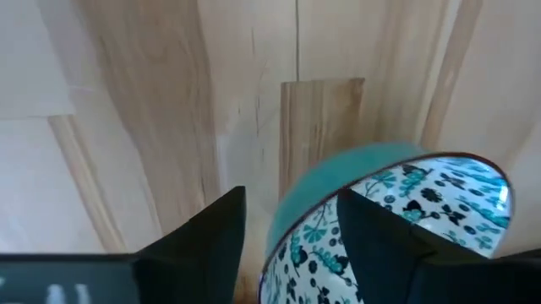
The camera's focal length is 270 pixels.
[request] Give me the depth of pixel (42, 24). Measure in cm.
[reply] ~10.8 cm
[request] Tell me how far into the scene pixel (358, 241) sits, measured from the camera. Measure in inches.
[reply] ~3.4 in
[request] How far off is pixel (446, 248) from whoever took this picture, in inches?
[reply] ~2.4 in
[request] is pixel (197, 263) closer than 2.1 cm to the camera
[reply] no
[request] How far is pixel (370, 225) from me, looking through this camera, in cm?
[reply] ~7.8 cm
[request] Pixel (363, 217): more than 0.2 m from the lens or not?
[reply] no
